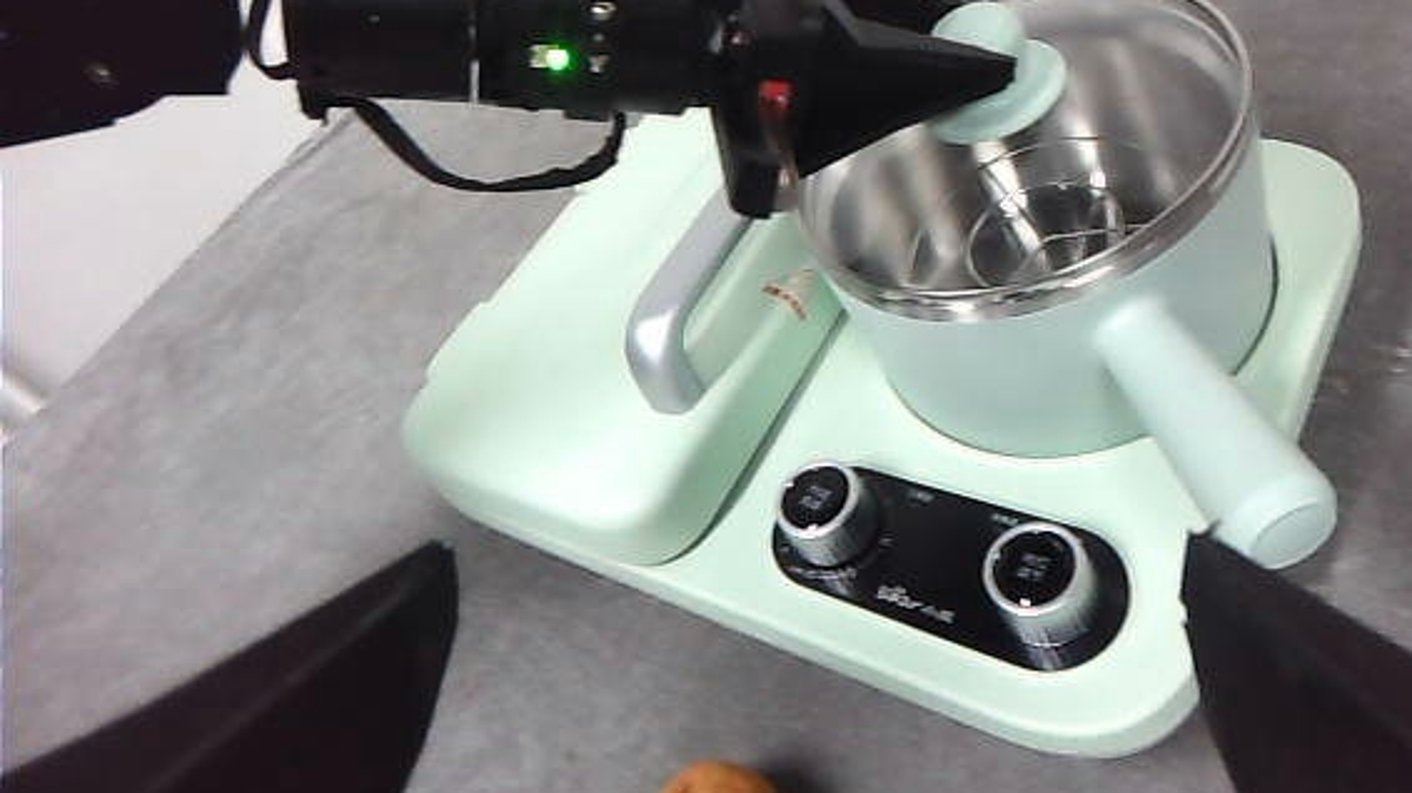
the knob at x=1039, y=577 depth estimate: 35.1 centimeters
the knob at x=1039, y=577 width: 3.2 centimeters
